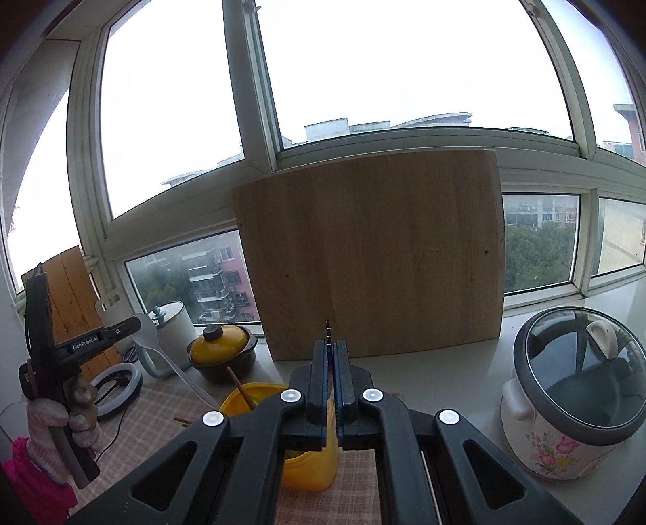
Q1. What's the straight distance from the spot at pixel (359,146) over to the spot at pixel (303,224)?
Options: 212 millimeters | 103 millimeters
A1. 212 millimeters

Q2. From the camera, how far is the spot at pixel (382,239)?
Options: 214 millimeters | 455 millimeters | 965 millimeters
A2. 455 millimeters

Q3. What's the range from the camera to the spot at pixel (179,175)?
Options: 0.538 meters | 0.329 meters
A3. 0.538 meters

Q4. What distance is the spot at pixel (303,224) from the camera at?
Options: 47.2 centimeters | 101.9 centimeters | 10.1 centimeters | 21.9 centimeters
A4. 47.2 centimeters

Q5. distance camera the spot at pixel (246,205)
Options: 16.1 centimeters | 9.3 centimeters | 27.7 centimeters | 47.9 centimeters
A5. 47.9 centimeters

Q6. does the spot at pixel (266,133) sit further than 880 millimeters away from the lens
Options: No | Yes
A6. No

